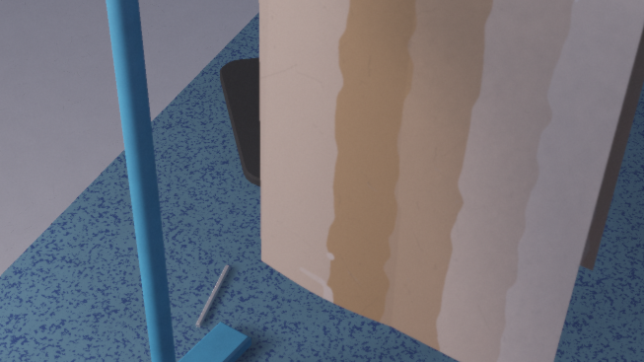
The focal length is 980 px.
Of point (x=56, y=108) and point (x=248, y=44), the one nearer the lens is point (x=248, y=44).
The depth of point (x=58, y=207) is one hundred ninety centimetres.
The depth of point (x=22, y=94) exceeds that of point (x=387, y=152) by one hundred seventy-eight centimetres.
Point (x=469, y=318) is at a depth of forty-six centimetres.
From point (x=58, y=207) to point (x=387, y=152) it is one hundred fifty-six centimetres.
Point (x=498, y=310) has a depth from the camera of forty-five centimetres.
